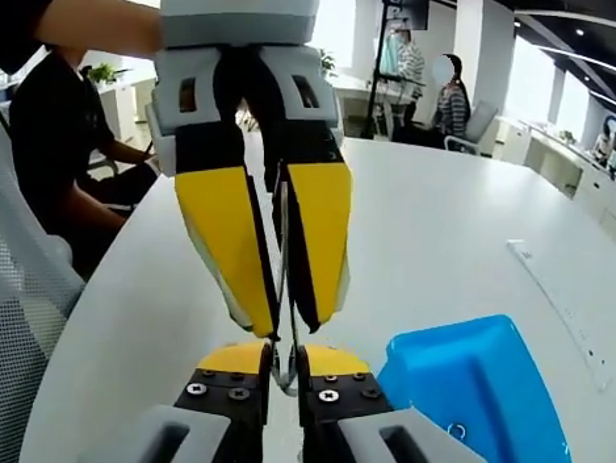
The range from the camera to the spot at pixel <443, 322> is 24.3cm.
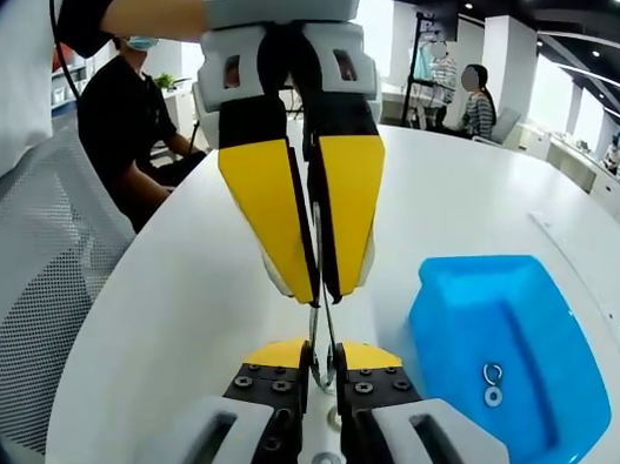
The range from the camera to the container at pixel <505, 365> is 12.2cm.
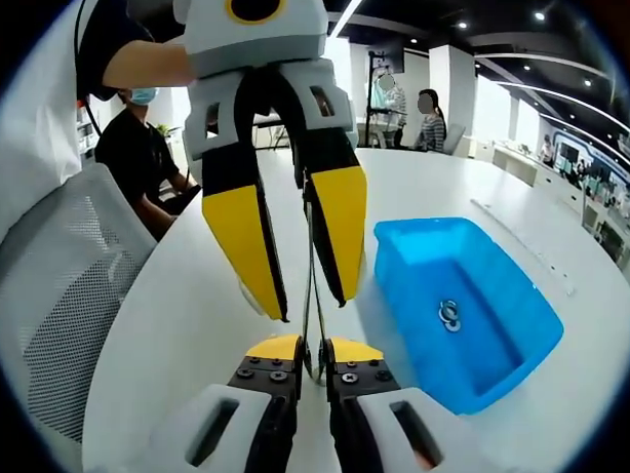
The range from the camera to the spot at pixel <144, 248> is 23.7cm.
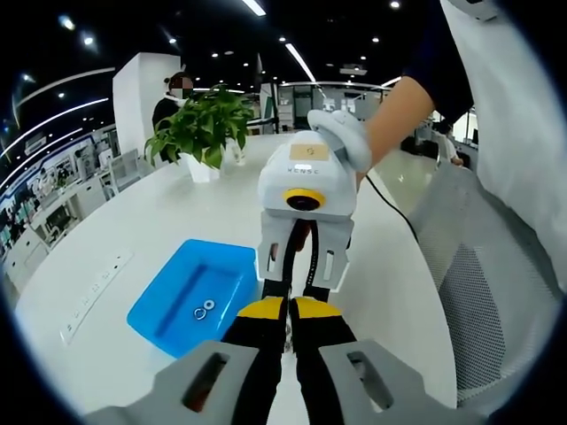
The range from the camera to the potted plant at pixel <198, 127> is 46.9cm.
